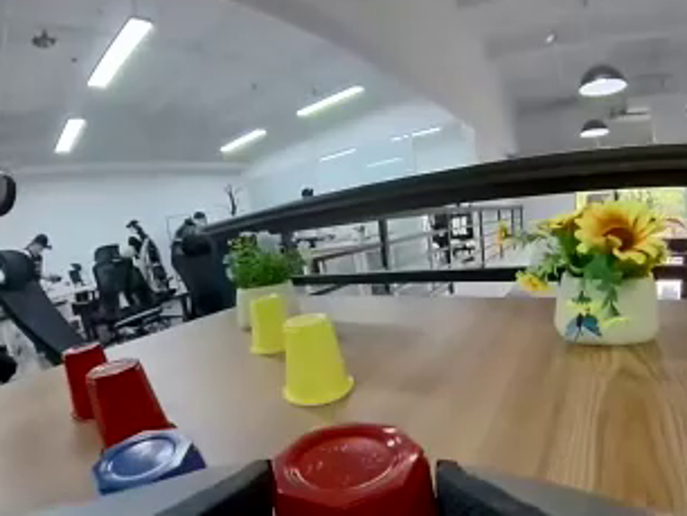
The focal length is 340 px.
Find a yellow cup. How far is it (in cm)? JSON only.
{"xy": [316, 368], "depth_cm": 32.2}
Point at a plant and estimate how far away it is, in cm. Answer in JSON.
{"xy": [251, 264], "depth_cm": 62.9}
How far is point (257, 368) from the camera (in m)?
0.435
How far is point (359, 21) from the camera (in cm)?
182.6
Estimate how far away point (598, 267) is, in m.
0.298
